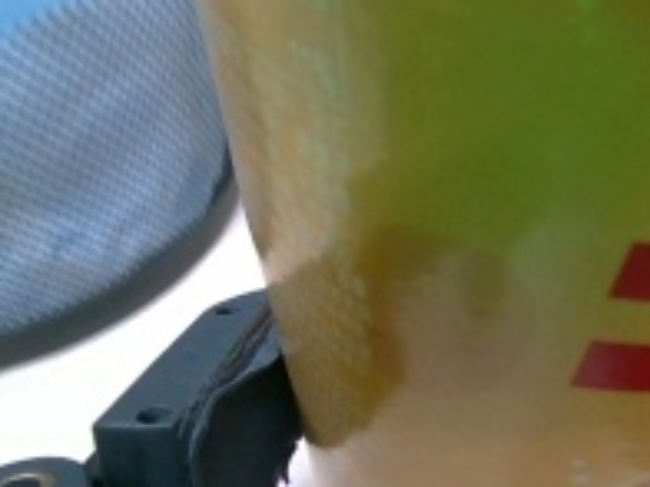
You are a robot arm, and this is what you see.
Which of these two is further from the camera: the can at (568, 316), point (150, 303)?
Point (150, 303) is the more distant one.

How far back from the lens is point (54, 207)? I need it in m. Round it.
Approximately 0.23 m.

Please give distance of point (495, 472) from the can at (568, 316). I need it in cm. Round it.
approx 2 cm

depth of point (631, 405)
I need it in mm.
Point (631, 405) sits about 51 mm away.

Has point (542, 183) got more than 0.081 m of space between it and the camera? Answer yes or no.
no

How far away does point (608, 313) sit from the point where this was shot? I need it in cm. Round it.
5 cm, roughly.

